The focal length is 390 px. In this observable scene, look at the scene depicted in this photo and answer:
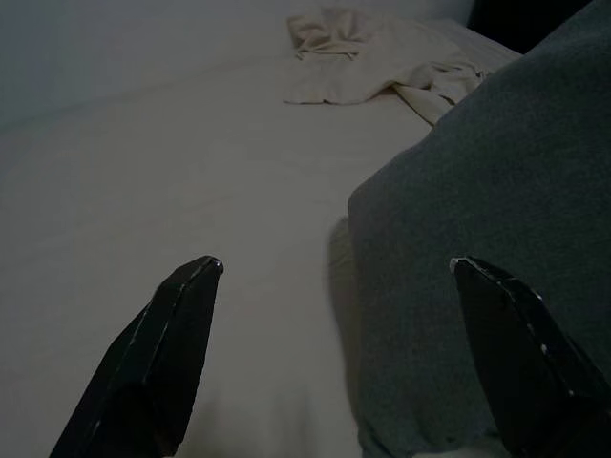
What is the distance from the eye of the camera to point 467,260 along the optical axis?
0.108 metres

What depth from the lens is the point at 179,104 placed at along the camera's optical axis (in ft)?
2.530

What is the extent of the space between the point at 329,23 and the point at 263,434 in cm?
83.4

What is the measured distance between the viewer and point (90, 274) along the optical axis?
476 millimetres

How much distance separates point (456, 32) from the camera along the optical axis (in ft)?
3.080

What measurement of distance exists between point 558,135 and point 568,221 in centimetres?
5.0

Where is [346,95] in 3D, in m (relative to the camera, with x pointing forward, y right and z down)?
(0.777, 0.076, -0.256)

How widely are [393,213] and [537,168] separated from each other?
10.8cm

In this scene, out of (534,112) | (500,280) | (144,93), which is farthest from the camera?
(144,93)

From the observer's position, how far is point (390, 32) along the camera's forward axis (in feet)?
2.858

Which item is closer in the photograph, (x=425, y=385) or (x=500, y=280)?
(x=500, y=280)

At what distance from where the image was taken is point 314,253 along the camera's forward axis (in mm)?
494

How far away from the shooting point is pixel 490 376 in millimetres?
89

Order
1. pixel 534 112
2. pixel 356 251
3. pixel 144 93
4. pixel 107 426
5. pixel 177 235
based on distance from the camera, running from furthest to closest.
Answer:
pixel 144 93
pixel 177 235
pixel 356 251
pixel 534 112
pixel 107 426

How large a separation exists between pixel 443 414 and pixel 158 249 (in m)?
0.384

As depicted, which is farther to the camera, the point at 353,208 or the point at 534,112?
the point at 353,208

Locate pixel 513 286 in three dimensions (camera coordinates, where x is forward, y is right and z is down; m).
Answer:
(0.087, 0.046, 0.014)

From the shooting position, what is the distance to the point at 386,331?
1.013ft

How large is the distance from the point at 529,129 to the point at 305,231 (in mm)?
330

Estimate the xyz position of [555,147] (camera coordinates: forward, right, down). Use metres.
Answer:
(0.213, 0.136, -0.042)

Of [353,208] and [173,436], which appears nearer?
[173,436]

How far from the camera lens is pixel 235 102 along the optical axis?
769 millimetres

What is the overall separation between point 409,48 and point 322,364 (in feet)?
2.323
